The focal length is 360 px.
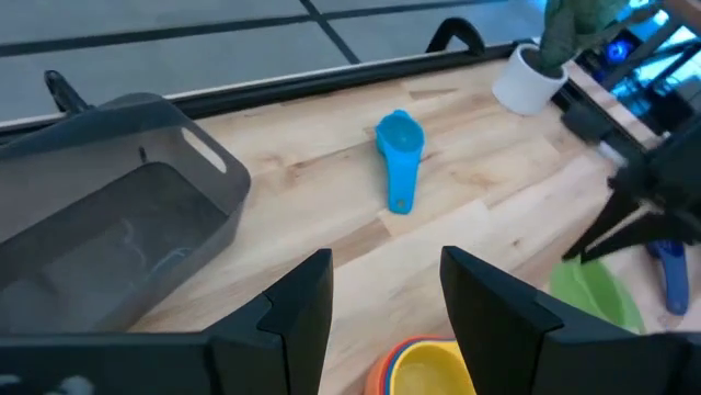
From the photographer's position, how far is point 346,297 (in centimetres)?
34.5

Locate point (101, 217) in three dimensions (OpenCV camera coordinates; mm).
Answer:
(-224, 15, 313)

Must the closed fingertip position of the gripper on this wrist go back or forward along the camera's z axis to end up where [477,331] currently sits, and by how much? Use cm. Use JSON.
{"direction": "back", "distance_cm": 2.8}

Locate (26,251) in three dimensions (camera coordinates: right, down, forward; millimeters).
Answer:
(-259, 40, 279)

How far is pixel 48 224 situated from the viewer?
11.61 inches

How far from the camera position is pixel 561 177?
559 millimetres

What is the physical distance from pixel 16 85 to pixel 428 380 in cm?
156.4

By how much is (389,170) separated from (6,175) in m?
0.344

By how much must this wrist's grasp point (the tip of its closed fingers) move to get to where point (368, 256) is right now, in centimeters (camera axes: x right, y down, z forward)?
(0.6, 3.9, 26.9)

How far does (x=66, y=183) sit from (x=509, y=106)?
2.047 feet

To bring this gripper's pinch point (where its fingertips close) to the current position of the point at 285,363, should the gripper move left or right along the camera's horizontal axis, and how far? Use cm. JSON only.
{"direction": "left", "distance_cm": 2.1}

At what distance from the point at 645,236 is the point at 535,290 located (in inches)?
10.68

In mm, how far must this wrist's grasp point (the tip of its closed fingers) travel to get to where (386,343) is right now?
250

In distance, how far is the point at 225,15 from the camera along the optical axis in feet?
5.695

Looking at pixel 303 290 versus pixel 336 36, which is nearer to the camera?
pixel 303 290

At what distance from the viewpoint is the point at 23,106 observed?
3.714 feet

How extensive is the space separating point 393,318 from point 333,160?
0.199 m

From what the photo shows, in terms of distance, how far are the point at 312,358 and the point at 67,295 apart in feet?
0.950

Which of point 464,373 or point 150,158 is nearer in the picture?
point 464,373

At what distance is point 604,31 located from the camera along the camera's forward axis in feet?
1.569

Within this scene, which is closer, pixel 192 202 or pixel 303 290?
pixel 303 290

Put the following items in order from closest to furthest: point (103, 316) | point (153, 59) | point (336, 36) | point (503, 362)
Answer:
point (503, 362) < point (103, 316) < point (153, 59) < point (336, 36)

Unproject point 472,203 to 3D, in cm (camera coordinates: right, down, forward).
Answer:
(15.8, 0.3, 46.9)

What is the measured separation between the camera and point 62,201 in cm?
30.4

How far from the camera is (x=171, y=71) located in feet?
4.629

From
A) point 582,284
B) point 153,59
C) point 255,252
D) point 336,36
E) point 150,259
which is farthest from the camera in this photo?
point 336,36

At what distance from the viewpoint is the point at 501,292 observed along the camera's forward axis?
7.4cm
